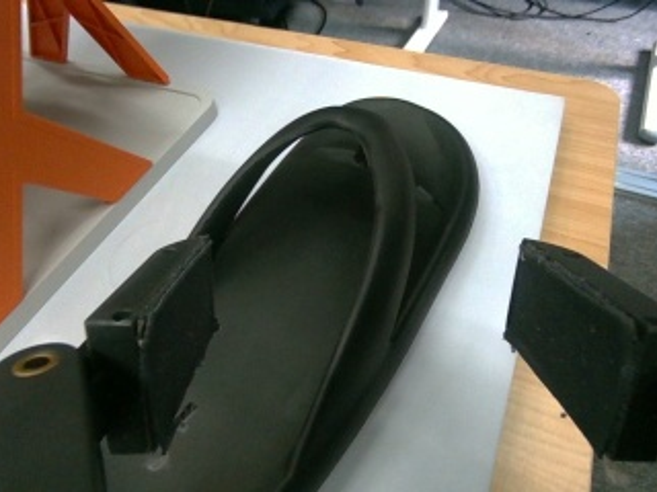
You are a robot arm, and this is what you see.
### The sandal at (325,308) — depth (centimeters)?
It's about 20.2cm away.

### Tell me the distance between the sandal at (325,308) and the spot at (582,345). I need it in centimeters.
About 13.3cm, straight-line.

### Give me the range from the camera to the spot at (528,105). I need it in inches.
Depth: 12.6in.

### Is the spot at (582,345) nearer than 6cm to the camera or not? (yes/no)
No.

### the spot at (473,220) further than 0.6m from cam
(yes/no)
No.

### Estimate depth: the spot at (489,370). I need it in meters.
I'd estimate 0.201m.

